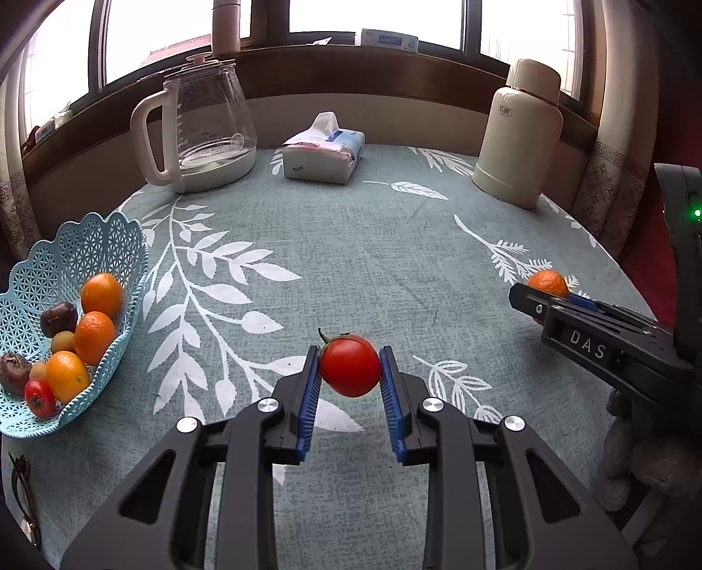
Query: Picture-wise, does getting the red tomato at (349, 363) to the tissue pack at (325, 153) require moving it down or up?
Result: up
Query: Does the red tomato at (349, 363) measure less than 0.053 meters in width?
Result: yep
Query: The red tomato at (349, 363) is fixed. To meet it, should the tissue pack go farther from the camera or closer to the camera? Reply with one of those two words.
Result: closer
